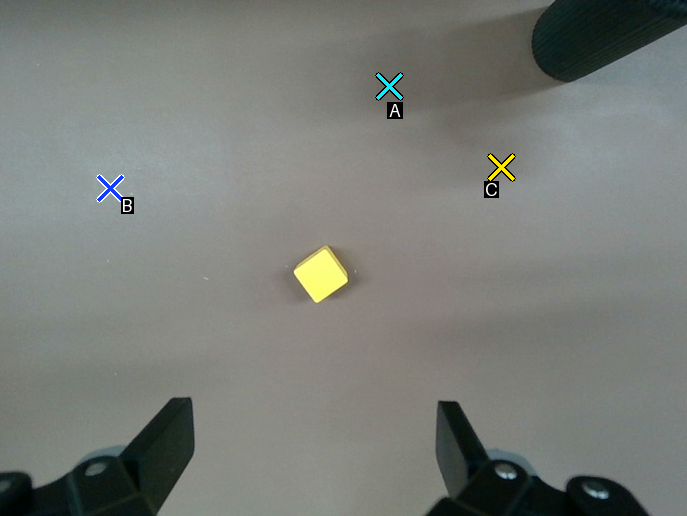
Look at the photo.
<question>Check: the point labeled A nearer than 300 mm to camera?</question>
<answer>No</answer>
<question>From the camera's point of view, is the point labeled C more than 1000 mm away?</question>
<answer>No</answer>
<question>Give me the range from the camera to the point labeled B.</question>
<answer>533 mm</answer>
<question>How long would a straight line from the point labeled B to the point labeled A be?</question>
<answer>382 mm</answer>
